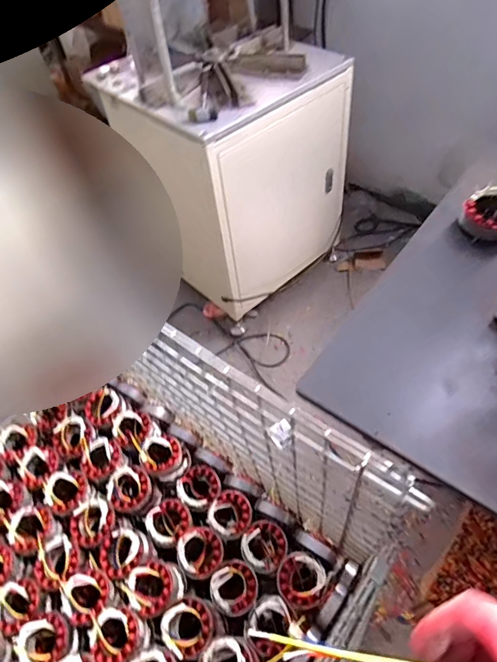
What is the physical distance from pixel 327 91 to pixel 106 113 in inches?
25.68

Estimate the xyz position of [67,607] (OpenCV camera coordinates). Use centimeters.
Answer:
(-32.2, 49.3, 80.0)

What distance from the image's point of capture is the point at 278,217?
138.9 centimetres

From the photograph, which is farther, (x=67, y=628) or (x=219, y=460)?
(x=219, y=460)

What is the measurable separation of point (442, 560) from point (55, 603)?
89.9 cm

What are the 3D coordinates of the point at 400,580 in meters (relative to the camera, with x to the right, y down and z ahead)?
(0.379, 0.624, 1.122)

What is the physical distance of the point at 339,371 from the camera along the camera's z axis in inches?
22.82

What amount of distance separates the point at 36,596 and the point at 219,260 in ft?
3.17

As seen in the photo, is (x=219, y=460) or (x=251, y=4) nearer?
(x=219, y=460)

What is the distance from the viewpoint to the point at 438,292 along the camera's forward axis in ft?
2.13

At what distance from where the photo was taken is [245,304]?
4.924ft

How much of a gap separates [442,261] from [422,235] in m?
0.06

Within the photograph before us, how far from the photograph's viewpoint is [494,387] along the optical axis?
0.56 m

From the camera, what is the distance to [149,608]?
78.5 centimetres

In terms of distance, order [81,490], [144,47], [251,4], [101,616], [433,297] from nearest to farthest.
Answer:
[433,297] < [101,616] < [81,490] < [144,47] < [251,4]

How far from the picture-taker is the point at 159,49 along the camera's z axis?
3.471 ft

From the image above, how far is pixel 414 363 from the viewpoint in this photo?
58.1 cm

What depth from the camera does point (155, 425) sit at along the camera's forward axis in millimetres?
1028

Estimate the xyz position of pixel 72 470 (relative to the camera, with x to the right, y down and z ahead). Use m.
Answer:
(-0.388, 0.308, 0.988)

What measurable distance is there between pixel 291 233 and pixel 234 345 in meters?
0.43

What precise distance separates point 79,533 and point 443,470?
0.71 meters

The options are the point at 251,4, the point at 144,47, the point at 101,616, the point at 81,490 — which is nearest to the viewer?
the point at 101,616

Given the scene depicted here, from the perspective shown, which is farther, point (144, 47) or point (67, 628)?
point (144, 47)
